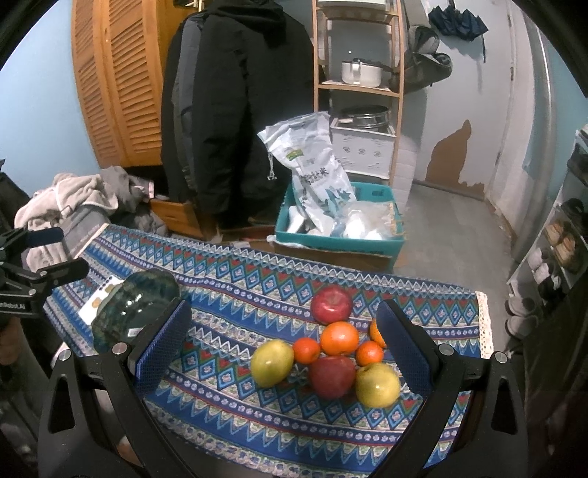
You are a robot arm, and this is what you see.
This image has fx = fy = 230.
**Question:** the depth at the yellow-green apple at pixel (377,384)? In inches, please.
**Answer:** 9.7 inches.

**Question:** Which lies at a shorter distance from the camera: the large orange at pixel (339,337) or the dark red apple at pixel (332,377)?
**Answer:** The dark red apple.

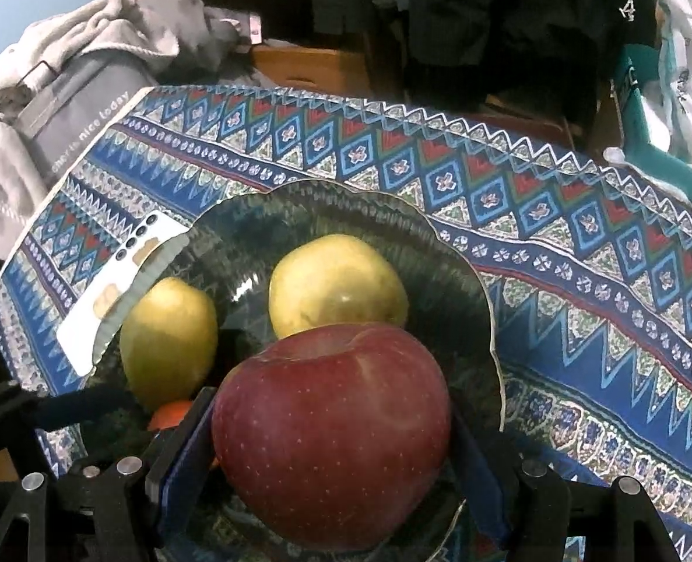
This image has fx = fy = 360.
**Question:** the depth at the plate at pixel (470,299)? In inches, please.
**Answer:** 5.9 inches.

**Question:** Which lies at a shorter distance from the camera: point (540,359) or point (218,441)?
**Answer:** Point (218,441).

